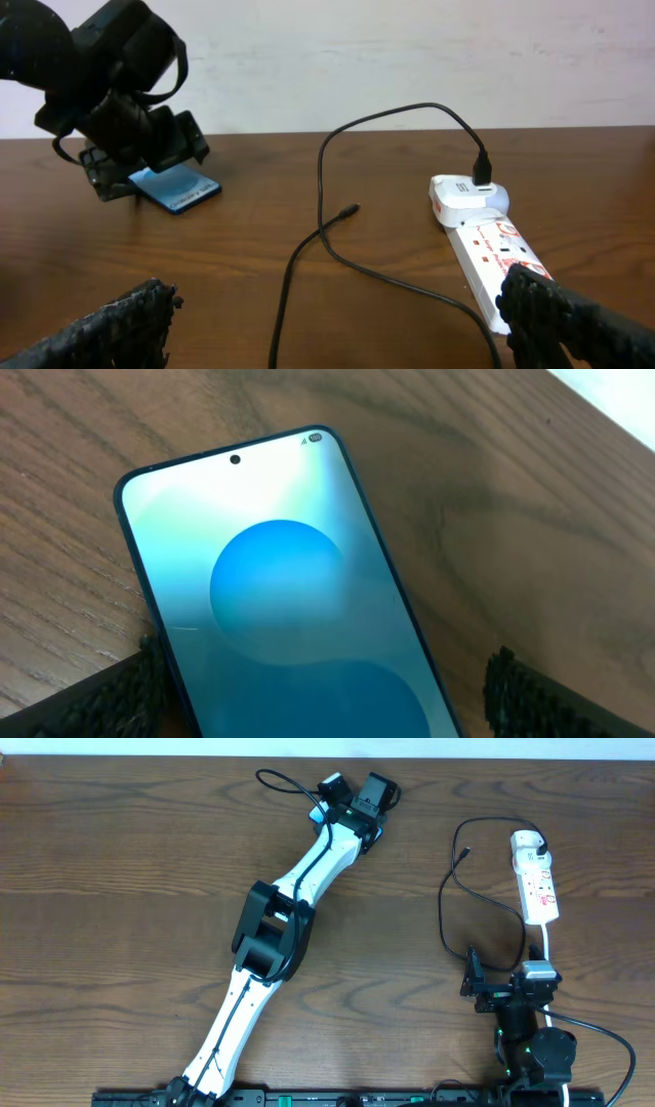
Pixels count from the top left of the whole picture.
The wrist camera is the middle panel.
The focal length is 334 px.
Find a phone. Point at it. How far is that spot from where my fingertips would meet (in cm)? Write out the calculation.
Where the fingertips would meet: pixel (326, 671), depth ≈ 9.5 cm
Phone: pixel (298, 595), depth ≈ 10.8 cm
Forward = object depth - fingertip depth = 10.8 - 9.5 = 1.3 cm
Right of the fingertips ≈ -0.9 cm
Down from the fingertips ≈ -2.0 cm
Straight-line distance = √(forward² + right² + down²) = √(1.3² + (-0.9)² + (-2.0)²) = 2.5 cm
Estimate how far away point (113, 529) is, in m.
0.103
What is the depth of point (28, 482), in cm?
10.0
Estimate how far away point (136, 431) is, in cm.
11.0
